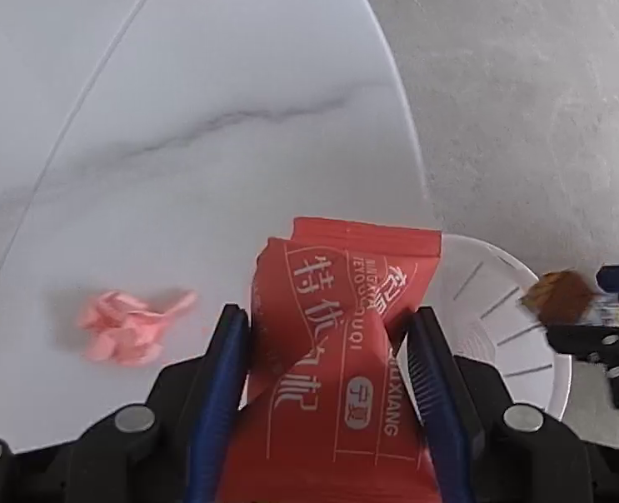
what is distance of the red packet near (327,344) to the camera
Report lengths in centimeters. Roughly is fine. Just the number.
10

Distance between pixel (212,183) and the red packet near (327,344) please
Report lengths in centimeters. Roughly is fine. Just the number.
18

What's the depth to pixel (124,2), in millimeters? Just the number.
309

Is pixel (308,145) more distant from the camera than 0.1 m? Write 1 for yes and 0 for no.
1

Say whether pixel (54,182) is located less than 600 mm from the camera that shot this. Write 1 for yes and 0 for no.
1

